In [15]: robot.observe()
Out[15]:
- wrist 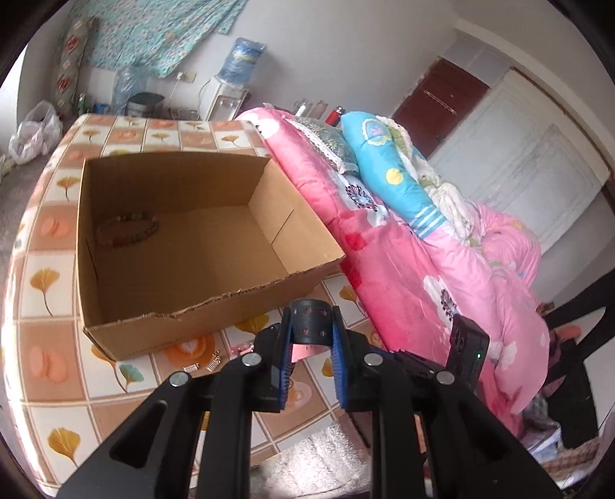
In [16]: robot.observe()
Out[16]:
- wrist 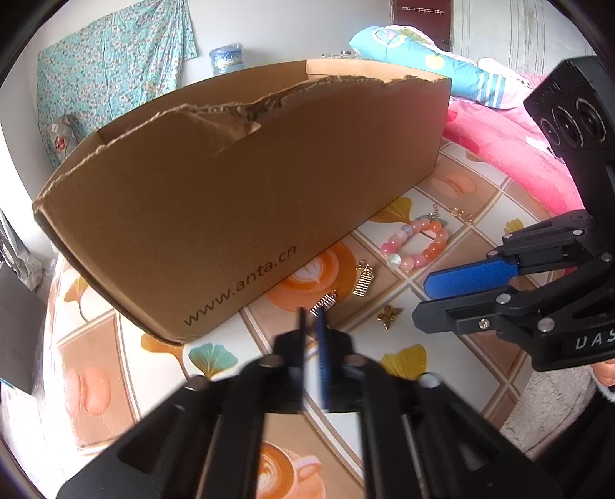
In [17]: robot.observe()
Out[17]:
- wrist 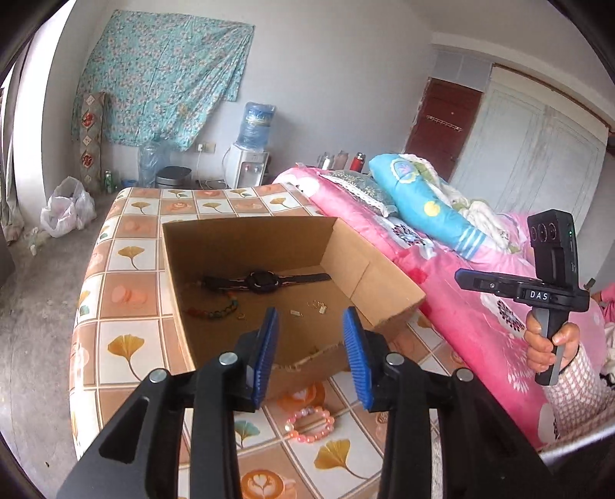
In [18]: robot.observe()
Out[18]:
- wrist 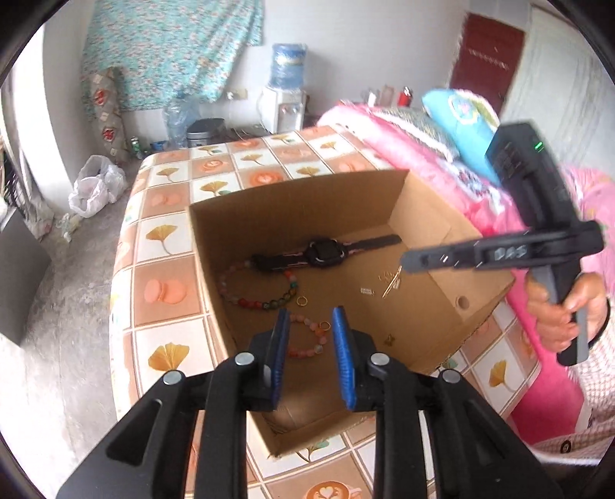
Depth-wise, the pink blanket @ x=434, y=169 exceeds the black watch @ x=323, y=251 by 16.0 centimetres.
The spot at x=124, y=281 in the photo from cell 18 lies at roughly 25.4 centimetres from the camera.
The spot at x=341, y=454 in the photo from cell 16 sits 8.4 centimetres from the camera.
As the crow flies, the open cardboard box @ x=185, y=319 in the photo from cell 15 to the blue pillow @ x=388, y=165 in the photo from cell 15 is 72.4 centimetres.
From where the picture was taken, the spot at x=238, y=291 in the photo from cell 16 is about 12.7 centimetres away.
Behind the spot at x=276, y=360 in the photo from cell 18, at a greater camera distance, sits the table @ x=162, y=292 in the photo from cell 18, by 17.9 centimetres.
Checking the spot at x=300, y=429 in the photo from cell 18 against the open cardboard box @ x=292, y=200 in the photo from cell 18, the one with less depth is the spot at x=300, y=429 in the photo from cell 18.
